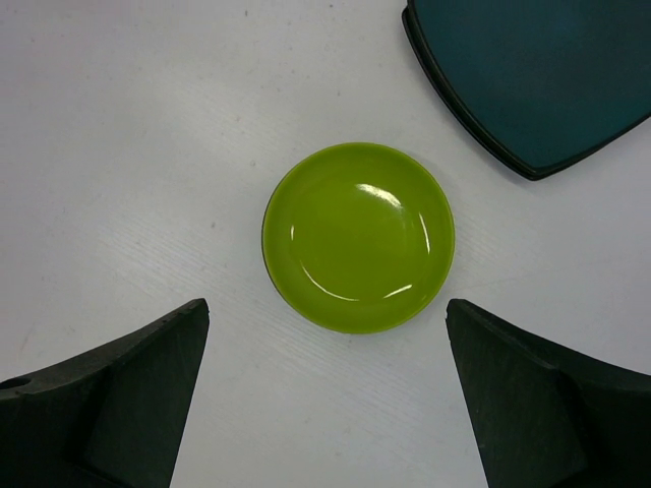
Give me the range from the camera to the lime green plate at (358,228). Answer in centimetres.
approximately 32.8 centimetres
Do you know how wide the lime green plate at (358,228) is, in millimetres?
approximately 150 millimetres
